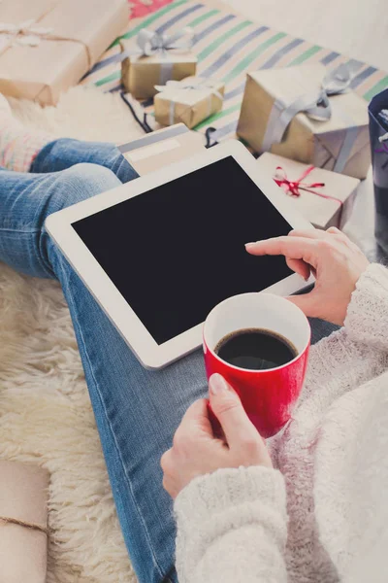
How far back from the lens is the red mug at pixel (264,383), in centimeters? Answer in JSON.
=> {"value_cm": 68.1}
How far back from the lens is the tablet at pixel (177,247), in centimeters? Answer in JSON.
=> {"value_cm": 87.8}
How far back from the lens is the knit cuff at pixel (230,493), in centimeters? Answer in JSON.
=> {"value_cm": 66.6}
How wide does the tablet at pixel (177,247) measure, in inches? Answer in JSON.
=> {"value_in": 7.0}
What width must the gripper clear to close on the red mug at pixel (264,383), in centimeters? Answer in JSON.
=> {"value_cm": 8.7}
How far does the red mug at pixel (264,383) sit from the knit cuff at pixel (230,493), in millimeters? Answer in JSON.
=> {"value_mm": 88}
